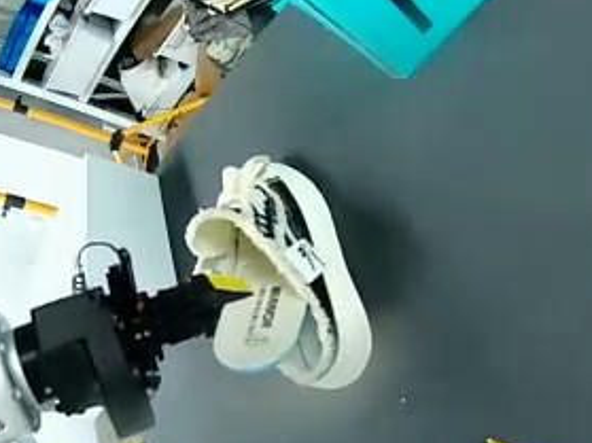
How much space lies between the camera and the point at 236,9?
5.510 ft

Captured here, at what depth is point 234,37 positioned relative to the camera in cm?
178.3

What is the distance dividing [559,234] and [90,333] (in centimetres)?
32.6

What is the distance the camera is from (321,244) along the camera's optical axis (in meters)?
0.384

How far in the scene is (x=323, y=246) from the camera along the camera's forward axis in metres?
0.383

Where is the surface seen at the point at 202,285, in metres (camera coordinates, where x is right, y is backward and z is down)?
(-0.073, -0.342, 0.048)

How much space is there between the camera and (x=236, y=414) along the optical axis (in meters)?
0.454

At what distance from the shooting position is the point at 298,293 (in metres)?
0.345

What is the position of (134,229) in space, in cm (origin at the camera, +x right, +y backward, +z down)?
(-23.6, -62.9, 0.7)

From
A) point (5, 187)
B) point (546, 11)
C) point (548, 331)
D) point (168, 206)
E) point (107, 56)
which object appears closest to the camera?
point (548, 331)

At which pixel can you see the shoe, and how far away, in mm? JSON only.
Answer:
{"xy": [283, 289], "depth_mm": 354}

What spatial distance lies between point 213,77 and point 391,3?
197.4 centimetres

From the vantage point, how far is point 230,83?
0.670 meters

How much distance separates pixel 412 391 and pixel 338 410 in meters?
0.078

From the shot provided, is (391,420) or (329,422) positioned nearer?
(391,420)

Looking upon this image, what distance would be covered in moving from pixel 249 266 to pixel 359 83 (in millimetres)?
232

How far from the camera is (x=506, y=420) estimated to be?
0.259 metres

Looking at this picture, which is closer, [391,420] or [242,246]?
[391,420]
